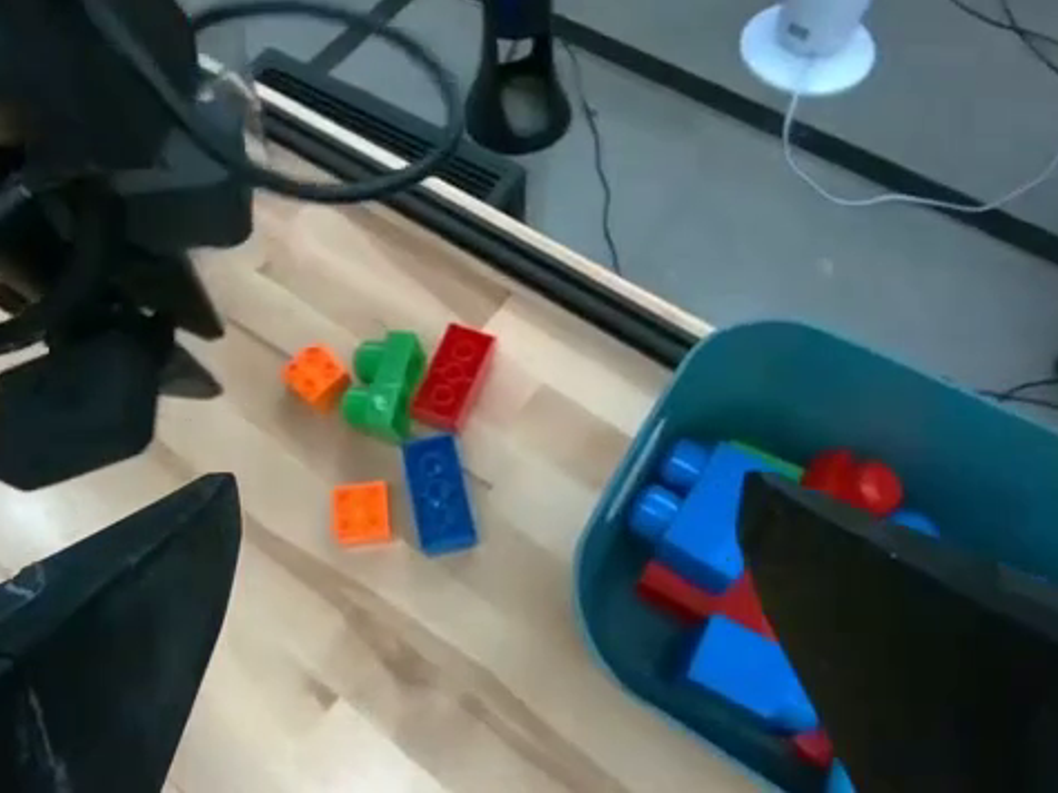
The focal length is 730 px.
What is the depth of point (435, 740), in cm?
37.8
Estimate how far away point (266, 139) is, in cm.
56.9
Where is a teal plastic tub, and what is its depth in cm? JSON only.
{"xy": [1027, 495], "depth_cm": 32.5}
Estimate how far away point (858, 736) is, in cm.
8.3
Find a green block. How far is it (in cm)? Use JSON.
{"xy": [388, 359], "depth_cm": 44.3}
